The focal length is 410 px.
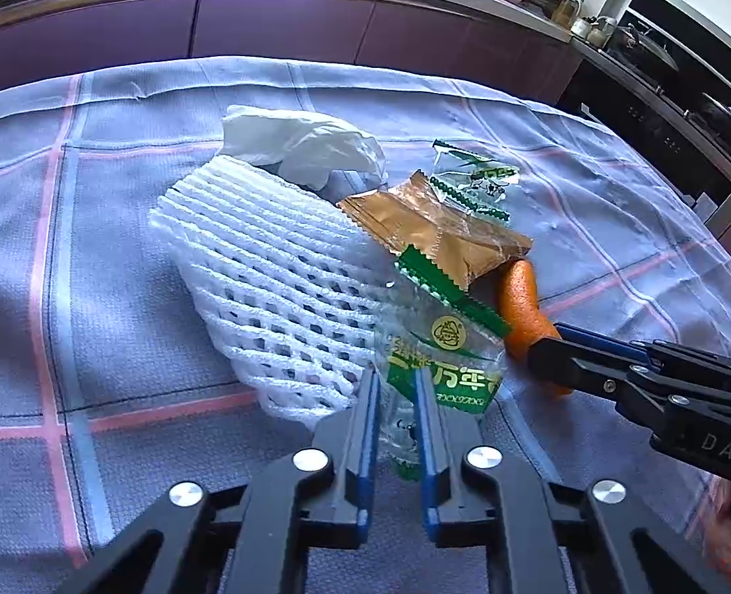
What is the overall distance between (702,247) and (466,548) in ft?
1.515

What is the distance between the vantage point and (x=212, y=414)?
11.7cm

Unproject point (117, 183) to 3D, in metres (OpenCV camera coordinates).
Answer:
(-0.117, -0.051, 0.160)

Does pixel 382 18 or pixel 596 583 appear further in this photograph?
pixel 382 18

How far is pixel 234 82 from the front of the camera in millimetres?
236

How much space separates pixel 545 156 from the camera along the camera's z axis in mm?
332

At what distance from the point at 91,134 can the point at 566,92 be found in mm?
1506

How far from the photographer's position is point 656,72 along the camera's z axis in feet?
3.303

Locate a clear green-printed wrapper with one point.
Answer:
(443, 359)

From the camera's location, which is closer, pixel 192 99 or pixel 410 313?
pixel 410 313

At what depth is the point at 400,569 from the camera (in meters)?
0.104

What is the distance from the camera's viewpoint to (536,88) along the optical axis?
122.8 centimetres

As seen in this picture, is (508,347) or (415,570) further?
(508,347)

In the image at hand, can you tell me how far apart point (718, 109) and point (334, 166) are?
165.2cm

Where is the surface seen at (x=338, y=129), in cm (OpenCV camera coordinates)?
(-1.4, -8.5, 19.5)

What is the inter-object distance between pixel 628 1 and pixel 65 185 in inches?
77.14

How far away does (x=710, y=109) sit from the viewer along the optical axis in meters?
0.982

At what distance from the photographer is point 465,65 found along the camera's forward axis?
879 millimetres
